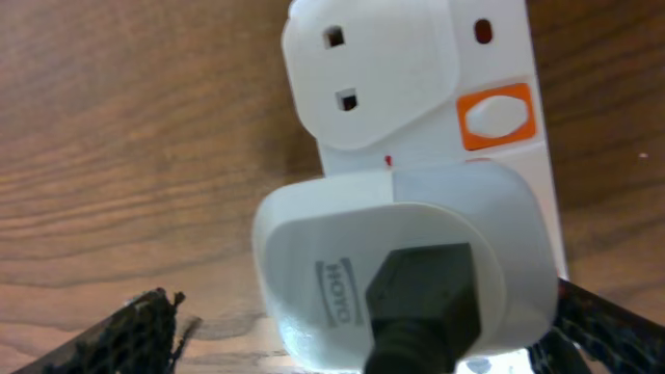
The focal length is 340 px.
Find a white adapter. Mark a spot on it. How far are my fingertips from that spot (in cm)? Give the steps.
Where the fingertips would meet: pixel (328, 309), depth ≈ 9.5 cm
White adapter: pixel (411, 71), depth ≈ 9.4 cm
Ahead = object depth − fingertip depth = 9.4 − 9.5 = -0.1 cm
Right of the fingertips ≈ 2.3 cm
Down from the fingertips ≈ -6.7 cm
Straight-line distance = √(ahead² + right² + down²) = √((-0.1)² + 2.3² + (-6.7)²) = 7.1 cm
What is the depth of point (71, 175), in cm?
17.3
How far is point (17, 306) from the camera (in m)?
0.199
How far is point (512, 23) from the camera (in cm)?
9.2
